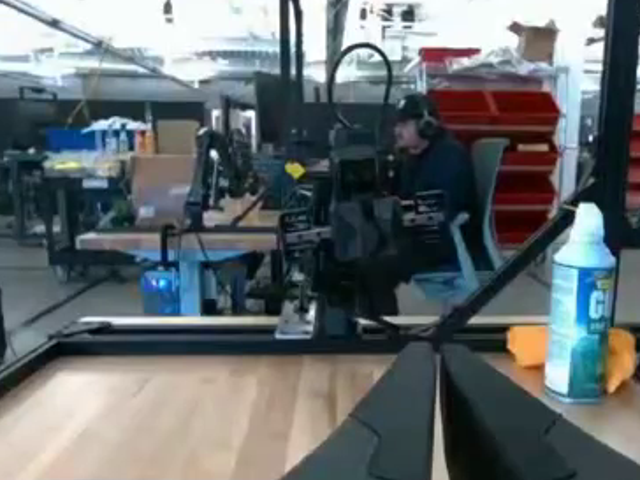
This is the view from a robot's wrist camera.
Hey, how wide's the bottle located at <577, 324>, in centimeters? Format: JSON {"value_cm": 6.4}
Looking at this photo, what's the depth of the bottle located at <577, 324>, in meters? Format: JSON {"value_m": 0.613}
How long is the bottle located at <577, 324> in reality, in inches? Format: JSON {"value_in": 8.5}
